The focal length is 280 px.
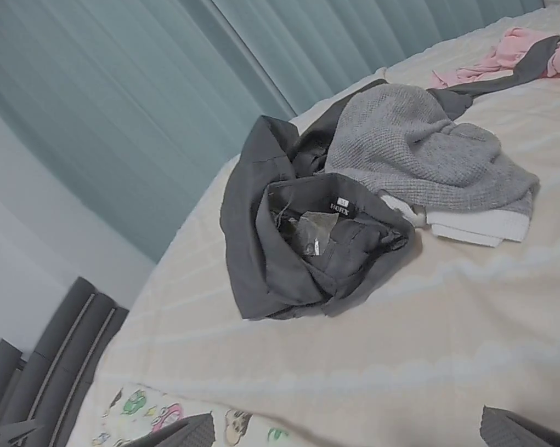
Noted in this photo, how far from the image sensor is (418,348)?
0.17 meters

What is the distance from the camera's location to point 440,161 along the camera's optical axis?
0.22 meters

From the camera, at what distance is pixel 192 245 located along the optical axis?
723mm

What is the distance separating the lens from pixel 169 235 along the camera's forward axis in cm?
214.5

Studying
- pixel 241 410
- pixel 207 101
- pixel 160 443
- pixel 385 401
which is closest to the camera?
pixel 160 443

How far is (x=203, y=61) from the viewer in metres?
1.35

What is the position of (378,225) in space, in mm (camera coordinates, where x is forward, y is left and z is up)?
(249, -89, 0)

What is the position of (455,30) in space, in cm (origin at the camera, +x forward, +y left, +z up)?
(99.4, -70.6, 89.0)

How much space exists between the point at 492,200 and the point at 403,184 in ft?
0.24

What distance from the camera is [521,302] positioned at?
0.14 meters

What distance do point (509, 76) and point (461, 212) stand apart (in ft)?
1.17

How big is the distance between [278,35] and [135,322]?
1.25 metres

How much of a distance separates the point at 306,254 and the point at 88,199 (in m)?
2.27

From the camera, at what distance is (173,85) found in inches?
57.19

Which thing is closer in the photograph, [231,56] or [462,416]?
[462,416]

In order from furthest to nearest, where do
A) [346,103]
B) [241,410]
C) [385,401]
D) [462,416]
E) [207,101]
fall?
[207,101] → [346,103] → [241,410] → [385,401] → [462,416]

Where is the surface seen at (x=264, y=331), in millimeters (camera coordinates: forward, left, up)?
(293, 19, -115)

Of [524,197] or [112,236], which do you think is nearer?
[524,197]

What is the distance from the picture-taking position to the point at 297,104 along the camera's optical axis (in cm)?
137.3

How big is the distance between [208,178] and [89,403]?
1.44m

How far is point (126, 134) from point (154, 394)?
1712mm

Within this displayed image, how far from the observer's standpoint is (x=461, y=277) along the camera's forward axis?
18.2 cm

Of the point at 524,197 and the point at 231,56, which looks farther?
the point at 231,56
